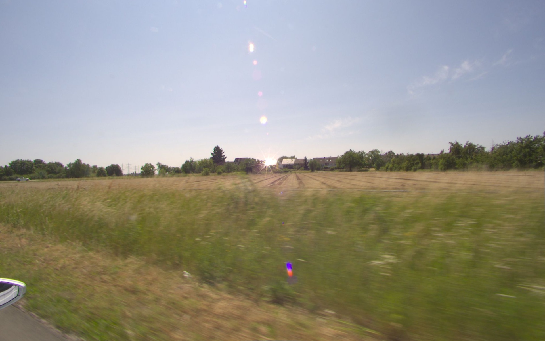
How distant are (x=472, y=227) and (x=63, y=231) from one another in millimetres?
8792

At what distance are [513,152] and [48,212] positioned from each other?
62913mm

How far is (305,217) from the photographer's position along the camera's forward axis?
20.0 feet

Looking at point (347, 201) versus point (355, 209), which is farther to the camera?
point (347, 201)

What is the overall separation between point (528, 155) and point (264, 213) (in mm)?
57195

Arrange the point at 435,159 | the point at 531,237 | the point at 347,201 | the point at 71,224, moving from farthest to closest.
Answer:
1. the point at 435,159
2. the point at 71,224
3. the point at 347,201
4. the point at 531,237

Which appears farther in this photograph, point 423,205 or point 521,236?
point 423,205

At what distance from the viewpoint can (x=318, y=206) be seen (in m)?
5.79

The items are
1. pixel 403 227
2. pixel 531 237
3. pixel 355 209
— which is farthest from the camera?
pixel 355 209

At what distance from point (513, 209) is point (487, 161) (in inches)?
2420

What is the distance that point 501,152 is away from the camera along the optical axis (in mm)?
52513

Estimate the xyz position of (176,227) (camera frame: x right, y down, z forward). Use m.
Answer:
(-2.15, 1.11, 6.24)

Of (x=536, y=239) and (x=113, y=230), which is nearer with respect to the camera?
(x=536, y=239)

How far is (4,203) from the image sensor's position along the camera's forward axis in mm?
11783

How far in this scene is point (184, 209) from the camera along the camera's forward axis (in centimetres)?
678

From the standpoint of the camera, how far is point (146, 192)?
9101 millimetres

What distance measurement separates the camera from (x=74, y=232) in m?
6.86

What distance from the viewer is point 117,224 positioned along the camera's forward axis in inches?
253

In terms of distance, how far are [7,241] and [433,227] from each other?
951 centimetres

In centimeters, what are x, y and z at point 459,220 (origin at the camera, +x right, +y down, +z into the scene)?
(305, 70, 455)

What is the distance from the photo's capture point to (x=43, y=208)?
9665 millimetres

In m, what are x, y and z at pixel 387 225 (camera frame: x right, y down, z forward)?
(2.08, 0.86, 5.05)

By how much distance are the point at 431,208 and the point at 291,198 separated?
115 inches
